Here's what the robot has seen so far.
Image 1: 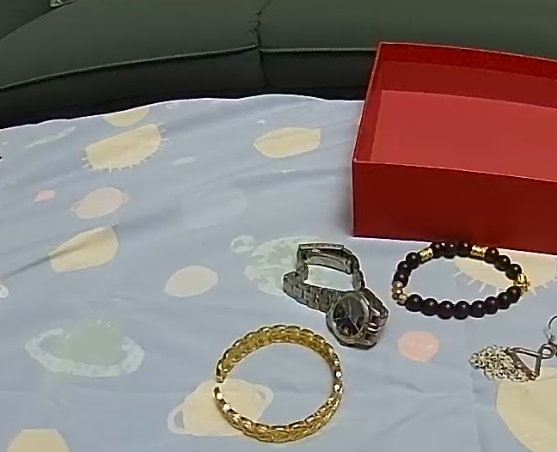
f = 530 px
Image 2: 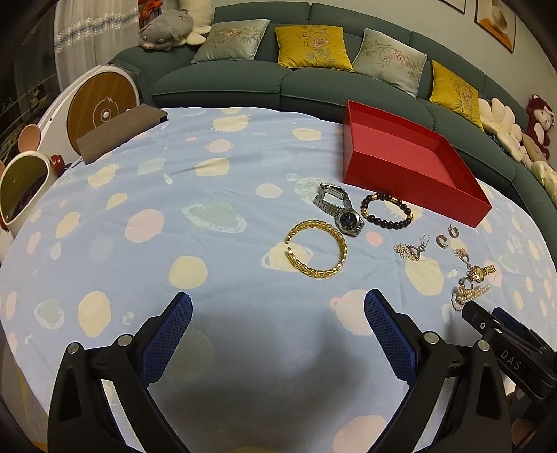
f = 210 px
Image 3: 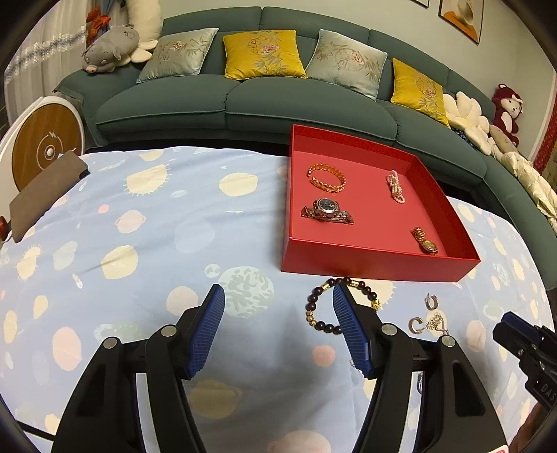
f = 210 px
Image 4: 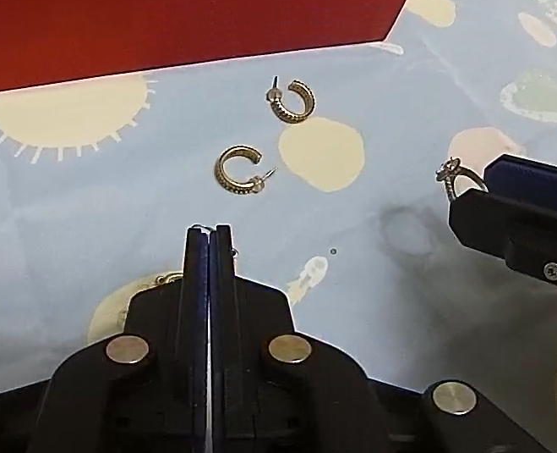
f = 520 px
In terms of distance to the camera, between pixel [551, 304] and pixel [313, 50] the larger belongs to pixel [313, 50].
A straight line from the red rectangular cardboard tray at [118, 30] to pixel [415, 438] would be 16 cm long.
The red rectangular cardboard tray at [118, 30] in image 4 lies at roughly 17 cm from the camera.
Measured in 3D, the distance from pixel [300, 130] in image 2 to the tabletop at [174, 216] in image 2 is 26 cm.
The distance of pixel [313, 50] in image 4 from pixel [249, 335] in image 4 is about 16 cm.
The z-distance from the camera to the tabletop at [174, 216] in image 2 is 21 cm.
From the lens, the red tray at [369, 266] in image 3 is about 18 cm away.
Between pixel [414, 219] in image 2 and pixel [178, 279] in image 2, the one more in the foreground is pixel [178, 279] in image 2.
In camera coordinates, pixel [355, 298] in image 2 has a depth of 17 cm.
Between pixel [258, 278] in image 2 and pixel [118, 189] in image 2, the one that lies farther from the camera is pixel [118, 189] in image 2.
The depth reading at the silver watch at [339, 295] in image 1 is 25 cm.
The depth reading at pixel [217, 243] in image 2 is 19 cm.
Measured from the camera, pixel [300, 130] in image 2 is 35 cm away.
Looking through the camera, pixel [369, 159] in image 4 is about 20 cm away.
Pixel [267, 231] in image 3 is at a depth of 23 cm.
